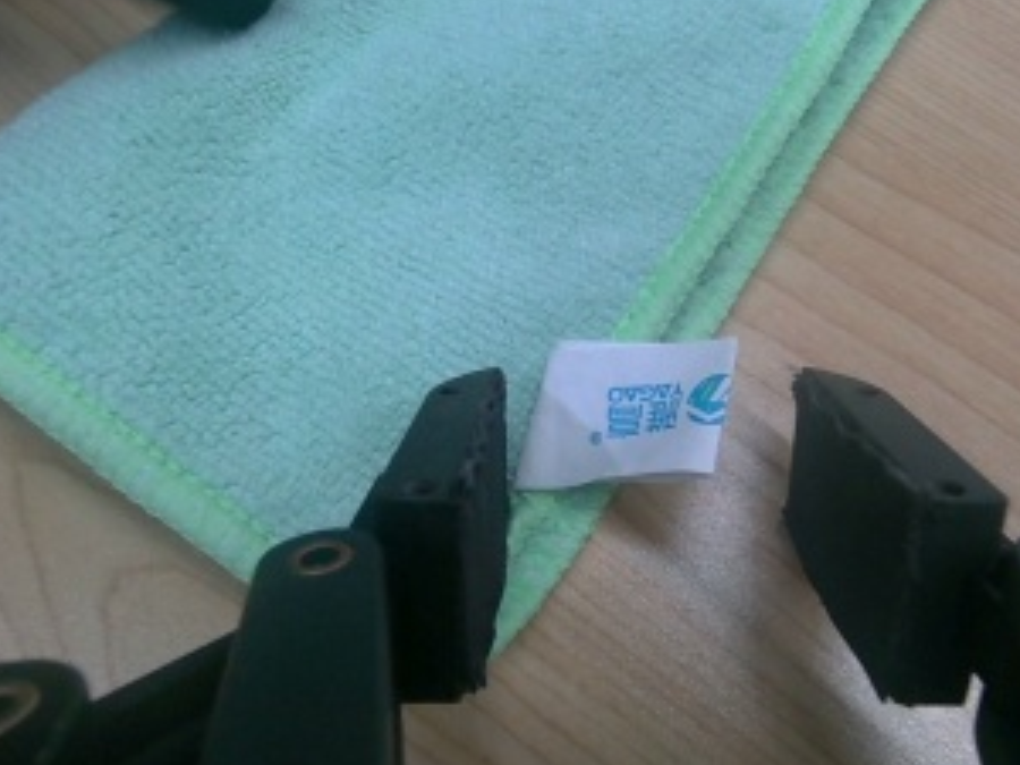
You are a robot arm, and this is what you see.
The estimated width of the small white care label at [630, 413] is 0.7 in.
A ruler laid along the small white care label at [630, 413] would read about 1.0 in.
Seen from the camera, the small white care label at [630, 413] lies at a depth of 3.7 in.
